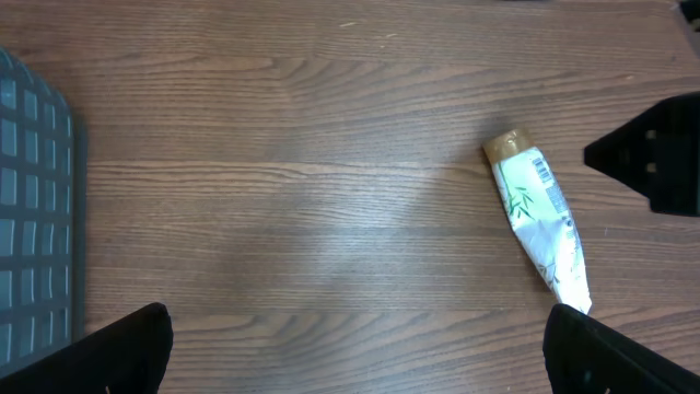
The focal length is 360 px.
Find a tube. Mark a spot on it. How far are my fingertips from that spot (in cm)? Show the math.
Where the fingertips would meet: at (347, 323), depth ≈ 9.5 cm
Tube: at (536, 206), depth ≈ 36.5 cm
Ahead = object depth - fingertip depth = 36.5 - 9.5 = 27.0 cm
Right of the fingertips ≈ 19.2 cm
Down from the fingertips ≈ -2.5 cm
Straight-line distance = √(ahead² + right² + down²) = √(27.0² + 19.2² + (-2.5)²) = 33.2 cm
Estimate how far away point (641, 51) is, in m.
0.448
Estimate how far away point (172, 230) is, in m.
0.376
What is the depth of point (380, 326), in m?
0.379
